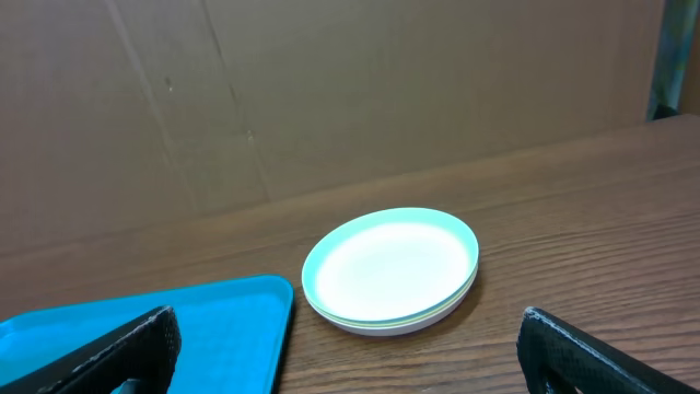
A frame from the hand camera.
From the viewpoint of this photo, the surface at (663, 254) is 33 cm away.
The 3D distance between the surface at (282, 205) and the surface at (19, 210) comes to 51 cm.
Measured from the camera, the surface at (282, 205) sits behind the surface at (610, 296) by 32 cm.
